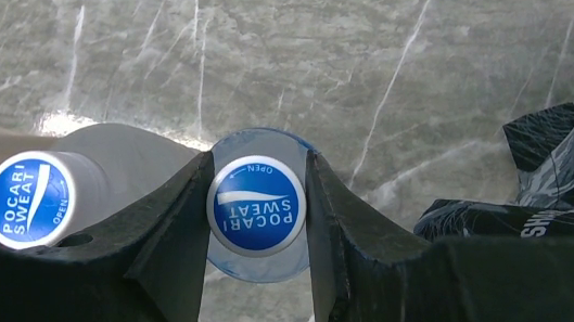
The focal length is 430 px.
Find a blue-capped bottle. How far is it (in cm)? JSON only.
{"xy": [255, 203], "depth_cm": 12.3}
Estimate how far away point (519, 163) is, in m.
0.278
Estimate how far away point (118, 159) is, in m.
0.158
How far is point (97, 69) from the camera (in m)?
0.350
